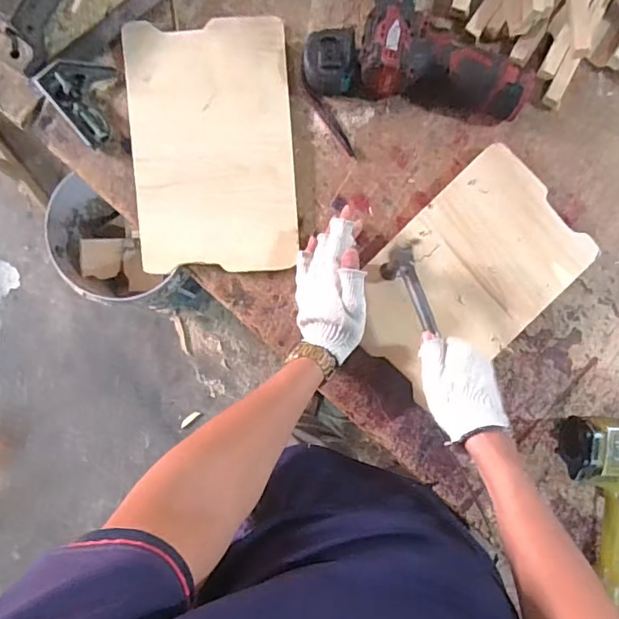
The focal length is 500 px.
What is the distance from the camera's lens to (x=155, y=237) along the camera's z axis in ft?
2.04

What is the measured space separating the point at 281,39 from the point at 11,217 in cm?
97.7

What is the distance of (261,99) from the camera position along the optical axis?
635mm

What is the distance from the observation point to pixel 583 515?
57.9 cm

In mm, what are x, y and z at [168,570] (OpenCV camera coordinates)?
(-82, 154, 280)

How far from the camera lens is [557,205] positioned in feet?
2.06

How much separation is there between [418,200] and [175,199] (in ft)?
0.95

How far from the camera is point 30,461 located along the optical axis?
1335 mm

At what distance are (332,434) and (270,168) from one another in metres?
0.33

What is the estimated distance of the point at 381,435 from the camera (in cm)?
60.5

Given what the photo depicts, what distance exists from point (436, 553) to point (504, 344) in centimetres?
29.7

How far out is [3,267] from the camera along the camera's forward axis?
1344 mm

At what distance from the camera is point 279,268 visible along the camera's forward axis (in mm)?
624

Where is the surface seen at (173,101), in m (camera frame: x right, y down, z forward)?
(-0.152, -0.230, 0.641)

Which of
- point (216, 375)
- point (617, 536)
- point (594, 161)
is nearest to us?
point (617, 536)

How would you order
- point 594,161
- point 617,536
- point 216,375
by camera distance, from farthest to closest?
1. point 216,375
2. point 594,161
3. point 617,536

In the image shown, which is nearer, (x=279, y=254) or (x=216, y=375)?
(x=279, y=254)

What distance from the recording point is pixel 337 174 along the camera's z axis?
64.0cm

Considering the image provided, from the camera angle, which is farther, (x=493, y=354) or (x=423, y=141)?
(x=423, y=141)

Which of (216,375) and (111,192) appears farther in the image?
(216,375)

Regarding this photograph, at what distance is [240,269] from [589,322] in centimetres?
43.5

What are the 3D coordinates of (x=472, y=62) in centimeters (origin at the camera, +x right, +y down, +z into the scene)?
(18.2, -26.3, 59.2)

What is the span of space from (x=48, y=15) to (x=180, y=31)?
5.36 inches
